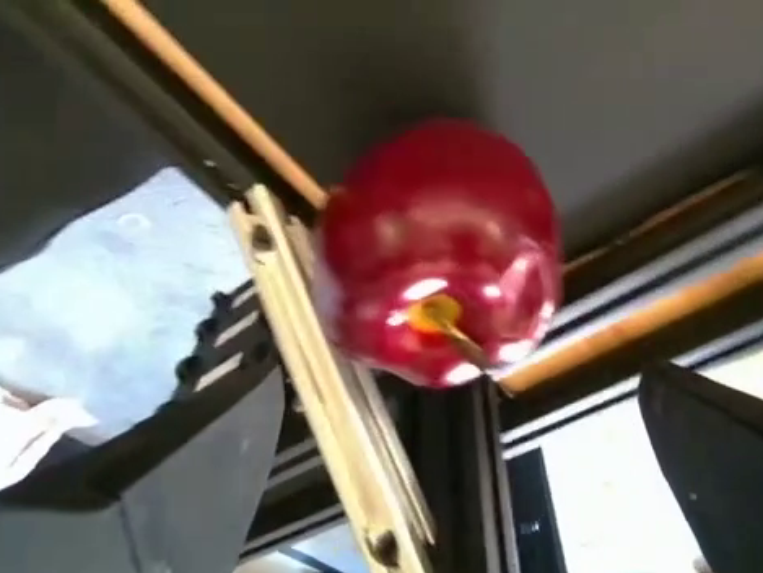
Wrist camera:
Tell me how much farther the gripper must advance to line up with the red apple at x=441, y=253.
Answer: ~0.020 m
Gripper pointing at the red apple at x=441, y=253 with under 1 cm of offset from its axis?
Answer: no
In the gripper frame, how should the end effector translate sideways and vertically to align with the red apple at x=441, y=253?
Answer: 0.006 m left; 0.022 m up
